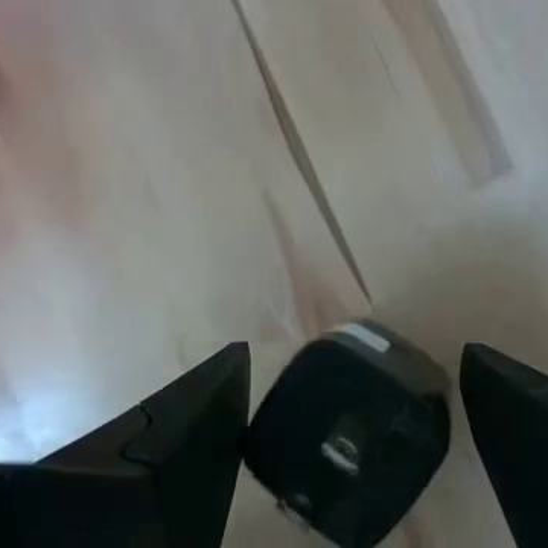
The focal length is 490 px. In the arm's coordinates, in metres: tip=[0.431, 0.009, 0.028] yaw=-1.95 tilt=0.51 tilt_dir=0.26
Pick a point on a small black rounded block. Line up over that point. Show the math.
Small black rounded block: at (347, 434)
Spot straight below the gripper: (358, 364)
Error right in the picture: about 0.003 m
Error up in the picture: about -0.010 m
Picture right, in the arm's axes = (cos(yaw), sin(yaw)) = (cos(-1.95), sin(-1.95)) = (-0.370, -0.929)
Picture up, in the arm's axes = (-sin(yaw), cos(yaw)) = (0.929, -0.370)
Move = error right * picture right + error up * picture up = 0.003 * (-0.370, -0.929) + (-0.010) * (0.929, -0.370) = (-0.010, 0.001) m
New position = tip + move = (0.431, 0.009) + (-0.010, 0.001) = (0.421, 0.010) m
Distance to move = sqrt((-0.010)^2 + 0.001^2) = 0.010 m
Lined up before moving (within 0.02 m)? 0.010 < 0.02, so yes
